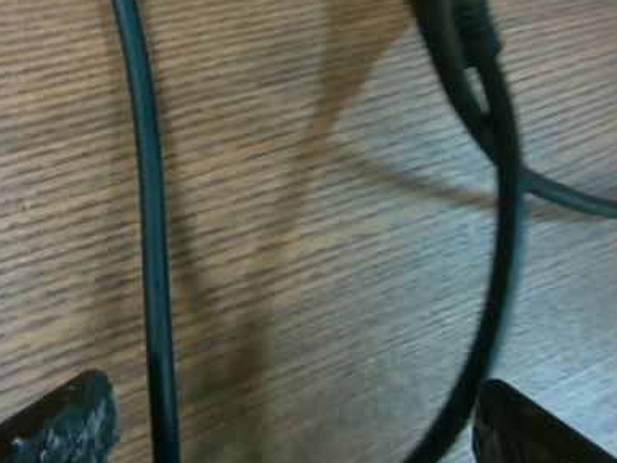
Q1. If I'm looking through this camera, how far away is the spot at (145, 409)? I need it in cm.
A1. 12.3

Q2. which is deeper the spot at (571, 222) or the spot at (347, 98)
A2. spot at (571, 222)

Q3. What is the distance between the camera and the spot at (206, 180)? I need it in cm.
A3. 12.7

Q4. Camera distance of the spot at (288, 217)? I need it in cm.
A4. 13.4

